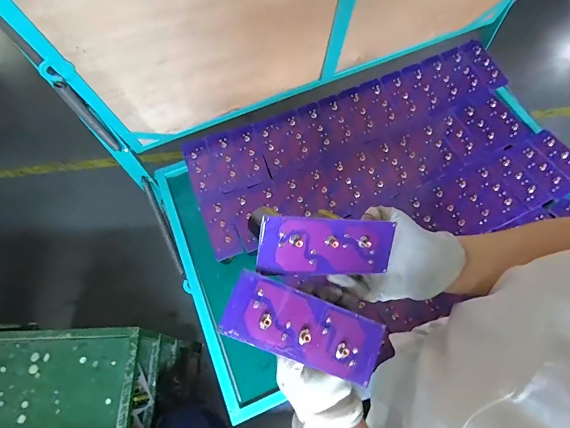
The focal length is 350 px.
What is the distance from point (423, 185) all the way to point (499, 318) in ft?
1.660

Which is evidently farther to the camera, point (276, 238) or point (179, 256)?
point (179, 256)

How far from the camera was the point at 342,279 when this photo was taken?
1.099ft

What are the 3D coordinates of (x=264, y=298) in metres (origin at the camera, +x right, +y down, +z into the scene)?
(-0.017, 0.070, 0.293)

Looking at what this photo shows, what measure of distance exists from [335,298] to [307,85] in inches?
21.22

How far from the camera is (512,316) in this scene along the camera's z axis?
0.245 metres

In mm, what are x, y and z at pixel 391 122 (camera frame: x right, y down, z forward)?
(237, -203, 790)

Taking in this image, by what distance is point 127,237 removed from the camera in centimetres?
155.9

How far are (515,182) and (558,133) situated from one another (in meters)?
1.468

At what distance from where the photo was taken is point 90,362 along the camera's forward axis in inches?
31.41

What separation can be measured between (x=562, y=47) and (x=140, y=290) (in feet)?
8.613

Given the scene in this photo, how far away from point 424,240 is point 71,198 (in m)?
1.752

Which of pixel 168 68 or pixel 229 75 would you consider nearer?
pixel 168 68

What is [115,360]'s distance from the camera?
793 millimetres

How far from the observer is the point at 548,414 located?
0.187 metres

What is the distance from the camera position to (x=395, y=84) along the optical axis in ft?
2.684

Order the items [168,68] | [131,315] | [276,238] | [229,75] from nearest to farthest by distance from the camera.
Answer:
[276,238] < [168,68] < [229,75] < [131,315]

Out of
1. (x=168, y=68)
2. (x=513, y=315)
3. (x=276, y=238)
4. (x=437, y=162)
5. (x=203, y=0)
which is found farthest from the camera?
(x=437, y=162)

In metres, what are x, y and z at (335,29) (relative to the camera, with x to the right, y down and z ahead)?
(0.090, -0.325, 0.625)

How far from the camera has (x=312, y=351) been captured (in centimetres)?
29.3

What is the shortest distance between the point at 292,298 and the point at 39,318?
1476 millimetres

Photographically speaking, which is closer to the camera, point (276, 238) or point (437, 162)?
point (276, 238)

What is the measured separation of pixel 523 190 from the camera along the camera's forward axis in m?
0.712
